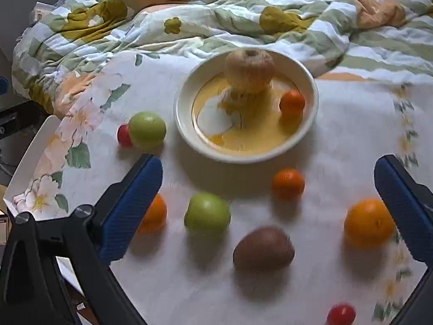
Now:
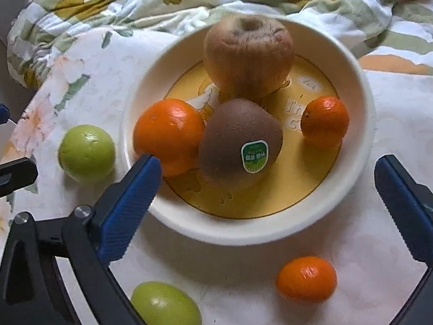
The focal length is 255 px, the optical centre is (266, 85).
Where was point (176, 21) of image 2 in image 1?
[176, 48]
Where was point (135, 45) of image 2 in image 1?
[165, 64]
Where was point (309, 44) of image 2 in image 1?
[283, 64]
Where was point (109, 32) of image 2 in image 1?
[138, 55]
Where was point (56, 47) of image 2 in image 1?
[64, 65]
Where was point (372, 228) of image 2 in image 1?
[323, 161]
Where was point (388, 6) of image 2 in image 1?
[346, 35]
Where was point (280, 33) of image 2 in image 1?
[268, 58]
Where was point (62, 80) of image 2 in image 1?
[103, 88]
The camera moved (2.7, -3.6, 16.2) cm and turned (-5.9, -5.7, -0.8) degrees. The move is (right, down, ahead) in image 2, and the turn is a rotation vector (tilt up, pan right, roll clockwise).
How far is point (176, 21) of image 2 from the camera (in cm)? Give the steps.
In image 1: (176, 48)
Lens distortion: too large to triangulate
Estimated depth ≈ 61.5 cm
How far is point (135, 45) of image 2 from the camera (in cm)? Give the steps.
In image 1: (165, 64)
Lens distortion: too large to triangulate
Estimated depth ≈ 29.9 cm
